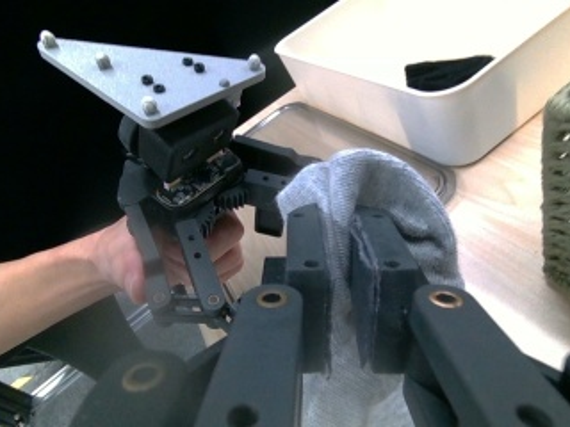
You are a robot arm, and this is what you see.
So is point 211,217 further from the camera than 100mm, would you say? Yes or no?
Yes
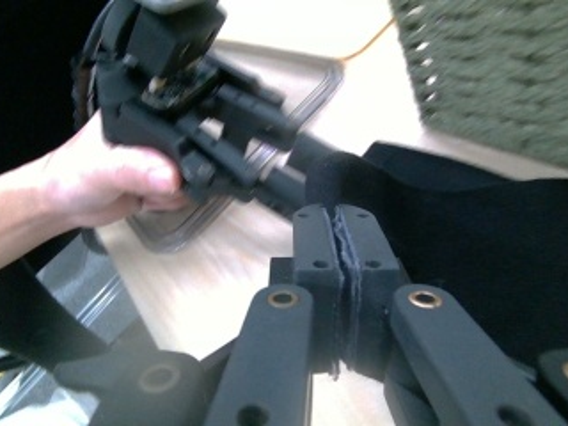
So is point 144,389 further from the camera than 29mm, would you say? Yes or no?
Yes
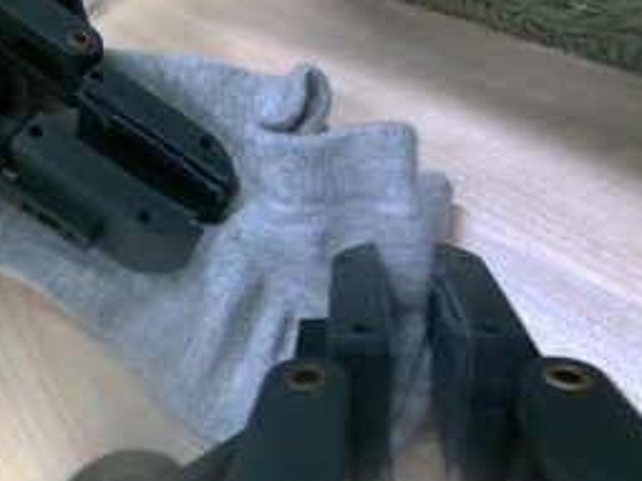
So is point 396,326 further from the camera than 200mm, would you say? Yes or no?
No
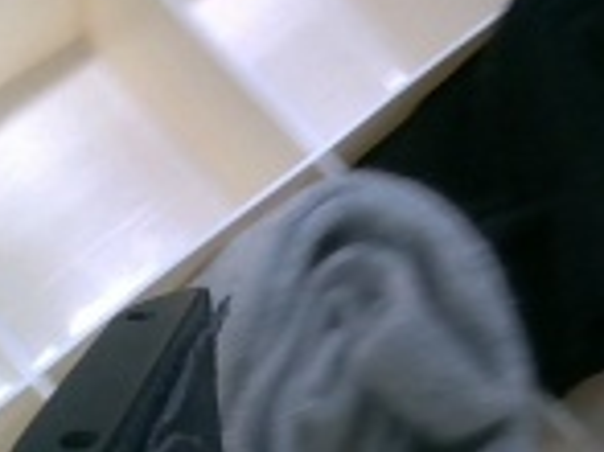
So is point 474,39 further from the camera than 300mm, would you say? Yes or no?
No
